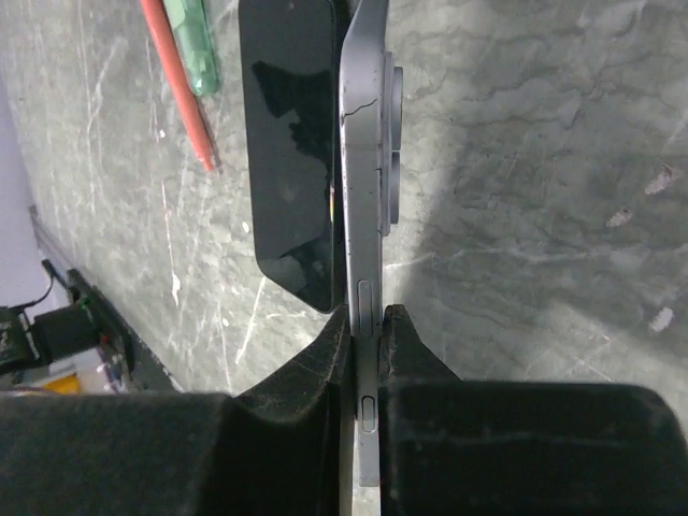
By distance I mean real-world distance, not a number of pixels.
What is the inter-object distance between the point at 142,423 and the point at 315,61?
0.596 ft

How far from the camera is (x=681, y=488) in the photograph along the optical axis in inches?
1.10

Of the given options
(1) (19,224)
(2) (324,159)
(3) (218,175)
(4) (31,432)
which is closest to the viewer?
(4) (31,432)

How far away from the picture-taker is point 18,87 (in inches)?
25.07

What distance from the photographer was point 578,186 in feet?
0.434

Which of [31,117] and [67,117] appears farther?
[31,117]

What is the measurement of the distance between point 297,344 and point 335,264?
82mm

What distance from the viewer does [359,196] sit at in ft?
0.319

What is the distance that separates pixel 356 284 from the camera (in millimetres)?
109

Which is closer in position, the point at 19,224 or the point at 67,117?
the point at 67,117

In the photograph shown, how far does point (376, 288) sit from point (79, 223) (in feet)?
1.952

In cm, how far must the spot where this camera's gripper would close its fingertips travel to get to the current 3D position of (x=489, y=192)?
5.7

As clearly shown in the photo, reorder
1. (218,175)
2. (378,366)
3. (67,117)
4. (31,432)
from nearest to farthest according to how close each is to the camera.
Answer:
(31,432)
(378,366)
(218,175)
(67,117)

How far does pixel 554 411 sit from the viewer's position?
31mm

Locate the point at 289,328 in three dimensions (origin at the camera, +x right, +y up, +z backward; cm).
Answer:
(-3.2, -4.2, -28.5)

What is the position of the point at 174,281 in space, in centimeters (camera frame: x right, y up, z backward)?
(-14.2, -1.9, -41.1)

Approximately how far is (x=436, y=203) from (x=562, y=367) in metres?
0.074

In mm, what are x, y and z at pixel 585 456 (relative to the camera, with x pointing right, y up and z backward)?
(16, -13, -29)

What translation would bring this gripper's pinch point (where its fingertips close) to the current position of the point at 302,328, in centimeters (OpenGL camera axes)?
(-3.4, -2.3, -12.5)

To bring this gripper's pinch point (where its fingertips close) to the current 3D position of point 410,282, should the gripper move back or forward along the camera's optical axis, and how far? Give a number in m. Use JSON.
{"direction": "forward", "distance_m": 0.048}

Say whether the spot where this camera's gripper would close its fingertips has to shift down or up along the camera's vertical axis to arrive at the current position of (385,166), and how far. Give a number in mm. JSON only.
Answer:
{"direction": "up", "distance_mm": 38}

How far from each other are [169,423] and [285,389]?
0.157ft

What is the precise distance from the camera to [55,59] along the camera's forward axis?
487 mm

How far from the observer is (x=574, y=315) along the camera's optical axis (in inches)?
5.68

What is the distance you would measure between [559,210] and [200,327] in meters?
0.322

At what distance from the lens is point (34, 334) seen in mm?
578

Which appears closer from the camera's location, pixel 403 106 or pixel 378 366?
pixel 378 366
